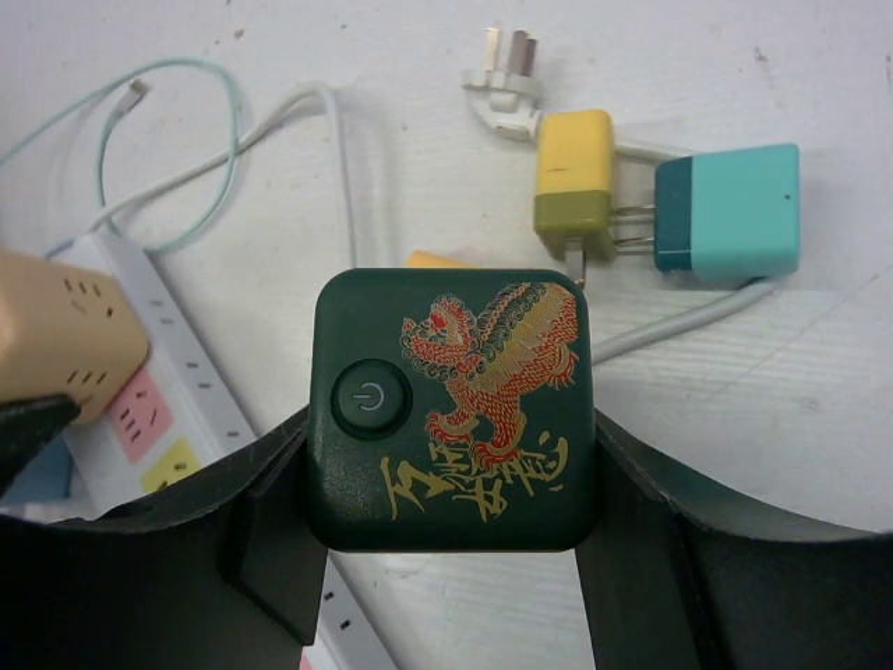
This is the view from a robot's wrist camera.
**In the camera image, does the yellow plug at x=575, y=173 fail to be on the gripper's right?
Options: yes | no**
no

**Scanning the photo from the right edge inward, does the teal plug at x=729, y=210 show up earlier than the strip at x=127, y=420?
Options: no | yes**
yes

**If the teal plug at x=729, y=210 should be pushed away from the yellow plug at x=575, y=173, do the fingers go on its right or left side in the camera image?
Options: right | left**
left

**Sweeping your gaze up the frame from its lower edge, which would you notice first, the yellow plug at x=575, y=173 or the strip at x=127, y=420?
Options: the strip | the yellow plug**
the strip

**If this photo were rotated 180 degrees, which would then sit nearer the top edge, the yellow plug at x=575, y=173 or the strip at x=127, y=420?
Options: the yellow plug | the strip**
the strip

